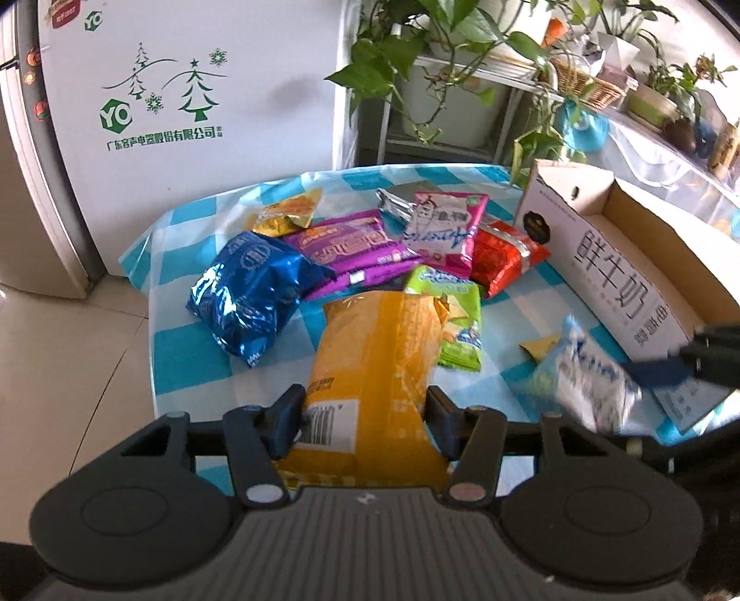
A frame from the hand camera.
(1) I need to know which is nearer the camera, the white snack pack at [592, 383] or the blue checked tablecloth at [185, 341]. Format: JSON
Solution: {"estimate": "white snack pack"}
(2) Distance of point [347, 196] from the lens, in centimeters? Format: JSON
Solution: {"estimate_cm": 38.7}
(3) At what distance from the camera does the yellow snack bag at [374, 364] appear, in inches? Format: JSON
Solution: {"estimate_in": 4.9}
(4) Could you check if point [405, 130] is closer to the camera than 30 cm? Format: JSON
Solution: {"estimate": false}
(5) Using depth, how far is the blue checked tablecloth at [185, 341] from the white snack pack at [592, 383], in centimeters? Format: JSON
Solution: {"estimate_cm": 24.9}
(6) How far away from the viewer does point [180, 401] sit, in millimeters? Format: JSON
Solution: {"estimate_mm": 188}
